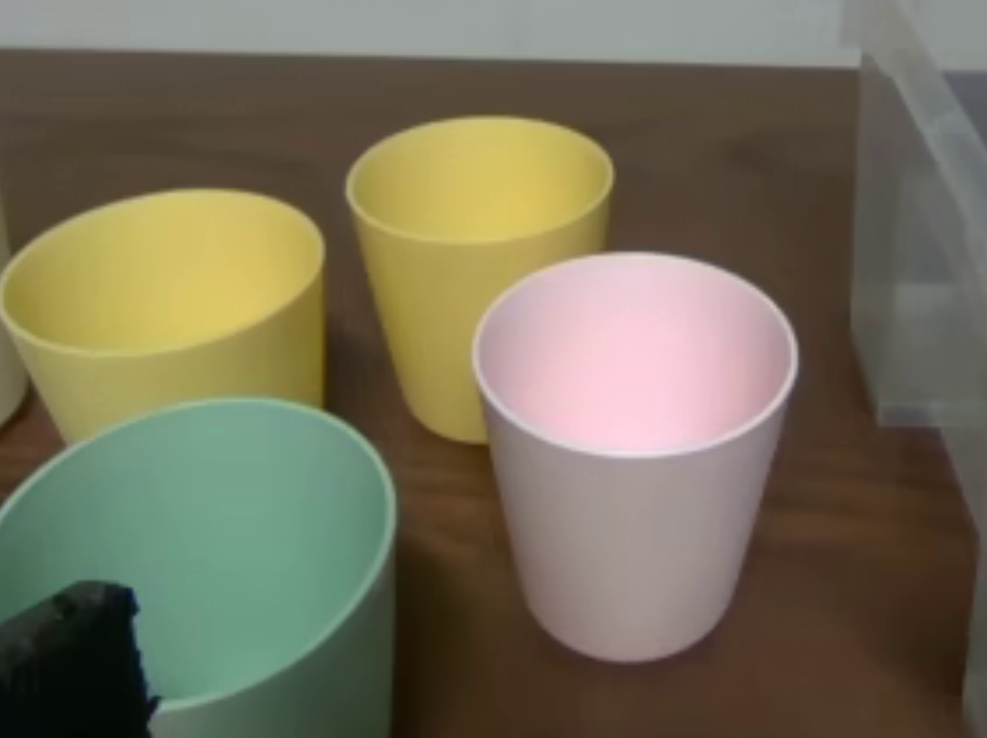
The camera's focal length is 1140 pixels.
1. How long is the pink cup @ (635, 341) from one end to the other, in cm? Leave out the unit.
10.0
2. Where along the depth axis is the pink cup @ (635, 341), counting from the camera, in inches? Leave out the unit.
12.0
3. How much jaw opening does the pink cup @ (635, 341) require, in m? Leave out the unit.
0.063
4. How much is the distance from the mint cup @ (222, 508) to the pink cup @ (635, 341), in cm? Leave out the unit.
10.9
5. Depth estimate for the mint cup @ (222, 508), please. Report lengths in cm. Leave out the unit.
25.3
